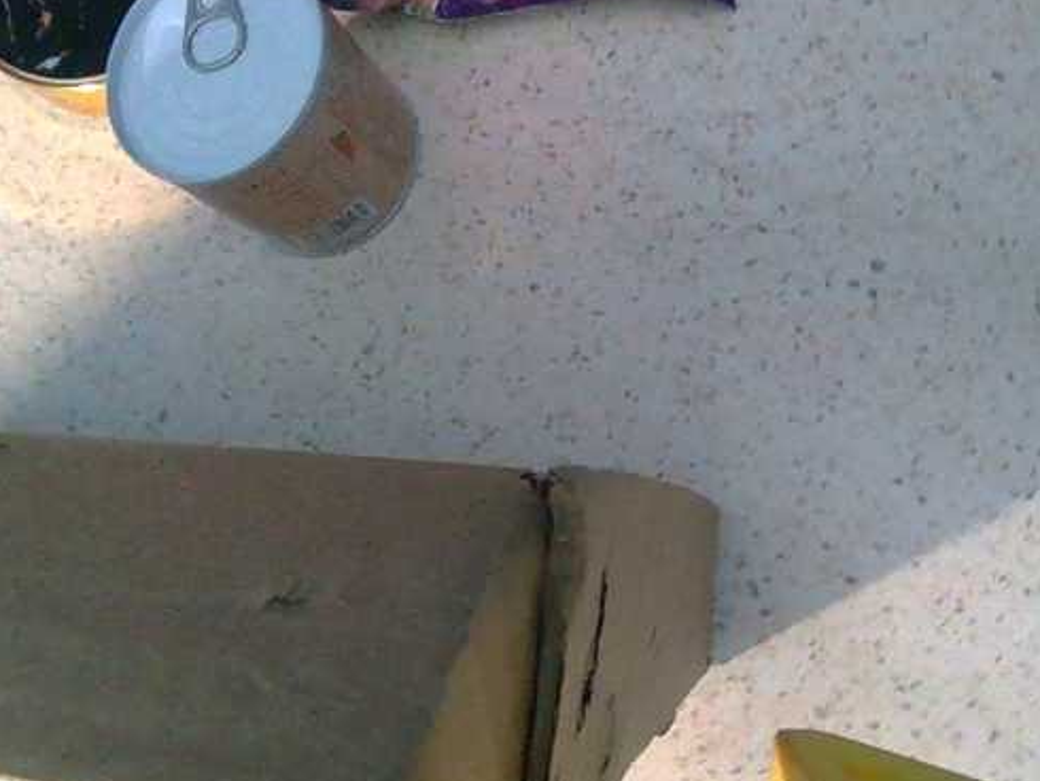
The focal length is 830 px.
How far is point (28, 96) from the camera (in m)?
0.344
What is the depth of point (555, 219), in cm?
28.1
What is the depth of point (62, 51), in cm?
31.4
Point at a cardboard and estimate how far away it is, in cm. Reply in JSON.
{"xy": [347, 652], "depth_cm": 7.6}
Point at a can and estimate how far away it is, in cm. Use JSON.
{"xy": [249, 100], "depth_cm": 24.3}
